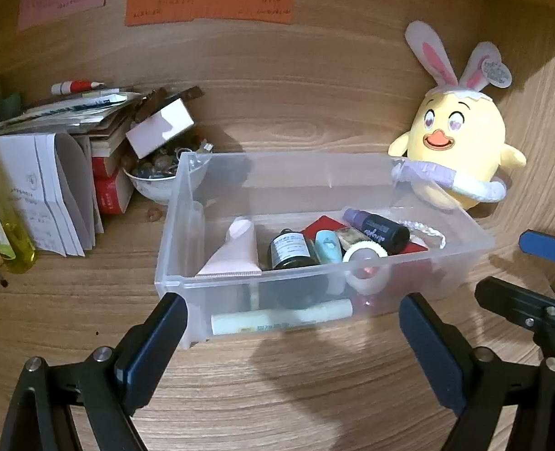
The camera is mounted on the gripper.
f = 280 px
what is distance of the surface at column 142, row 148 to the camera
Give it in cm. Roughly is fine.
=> The depth is 27cm.
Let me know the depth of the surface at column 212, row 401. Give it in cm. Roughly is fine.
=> Close to 16cm.
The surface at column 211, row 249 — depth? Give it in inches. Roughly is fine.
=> About 11in.
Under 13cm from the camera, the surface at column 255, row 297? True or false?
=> False.
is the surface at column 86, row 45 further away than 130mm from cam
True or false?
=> True.
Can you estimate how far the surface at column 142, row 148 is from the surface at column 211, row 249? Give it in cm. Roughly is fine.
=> Straight line: 13cm.
